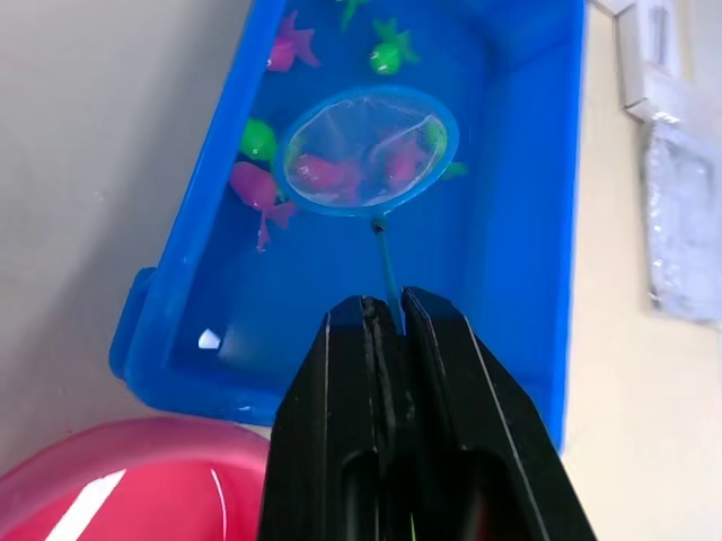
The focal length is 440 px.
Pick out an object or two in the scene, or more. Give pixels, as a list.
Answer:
- net [363,150]

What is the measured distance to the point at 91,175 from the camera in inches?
6.54

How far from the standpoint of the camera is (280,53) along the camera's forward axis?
0.21 meters

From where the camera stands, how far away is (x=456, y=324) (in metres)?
0.07

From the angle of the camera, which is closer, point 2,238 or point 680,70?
point 2,238

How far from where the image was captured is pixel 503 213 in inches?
10.08

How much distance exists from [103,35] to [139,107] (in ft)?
0.10

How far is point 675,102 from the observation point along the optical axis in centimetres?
45.2

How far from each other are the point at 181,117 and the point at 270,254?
2.71 inches

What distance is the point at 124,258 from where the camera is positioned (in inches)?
6.58

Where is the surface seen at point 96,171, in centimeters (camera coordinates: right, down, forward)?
(-10.2, -3.7, 16.7)

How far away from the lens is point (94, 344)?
0.15 meters

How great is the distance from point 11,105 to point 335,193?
0.12 m

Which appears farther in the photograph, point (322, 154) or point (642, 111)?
point (642, 111)

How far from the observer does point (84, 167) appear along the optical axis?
0.17 meters

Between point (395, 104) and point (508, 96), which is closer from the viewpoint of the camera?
point (395, 104)

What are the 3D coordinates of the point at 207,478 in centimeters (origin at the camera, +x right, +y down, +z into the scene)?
(-5.8, 7.9, 16.5)

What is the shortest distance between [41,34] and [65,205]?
0.07 metres
